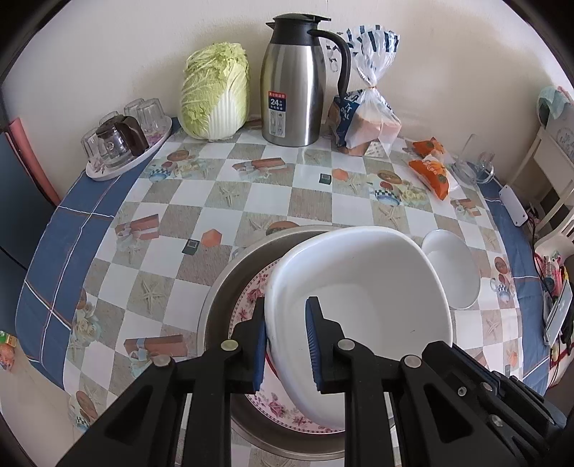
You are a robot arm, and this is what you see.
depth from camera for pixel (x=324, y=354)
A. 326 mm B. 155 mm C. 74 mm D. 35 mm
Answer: C
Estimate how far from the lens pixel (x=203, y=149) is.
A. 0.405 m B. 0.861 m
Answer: A
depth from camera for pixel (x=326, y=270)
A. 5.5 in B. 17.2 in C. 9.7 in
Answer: A
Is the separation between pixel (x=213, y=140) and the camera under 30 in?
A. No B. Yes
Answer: B
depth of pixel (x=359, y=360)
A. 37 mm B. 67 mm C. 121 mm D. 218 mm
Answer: B
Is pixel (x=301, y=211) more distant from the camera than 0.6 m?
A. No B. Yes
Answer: A
